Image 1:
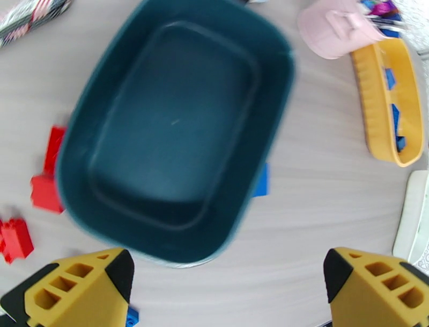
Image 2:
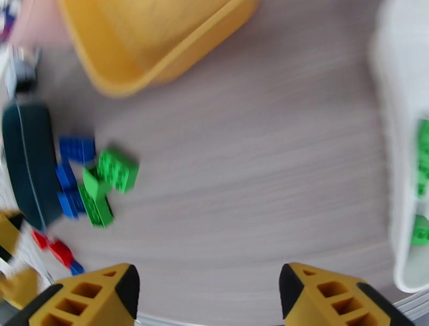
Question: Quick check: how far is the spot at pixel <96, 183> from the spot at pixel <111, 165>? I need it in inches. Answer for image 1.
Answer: Close to 1.0 inches.

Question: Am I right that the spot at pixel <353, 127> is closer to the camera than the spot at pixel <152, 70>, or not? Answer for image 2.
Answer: no

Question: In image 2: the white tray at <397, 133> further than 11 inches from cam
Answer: no

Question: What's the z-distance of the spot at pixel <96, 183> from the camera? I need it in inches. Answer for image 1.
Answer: The camera is 8.1 inches from the spot at pixel <96, 183>.

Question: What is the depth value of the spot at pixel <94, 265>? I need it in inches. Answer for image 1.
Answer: 2.6 inches.

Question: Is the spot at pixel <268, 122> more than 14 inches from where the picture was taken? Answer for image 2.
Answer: no

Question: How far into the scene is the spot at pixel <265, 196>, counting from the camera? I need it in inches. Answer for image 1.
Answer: Maybe 10.5 inches.

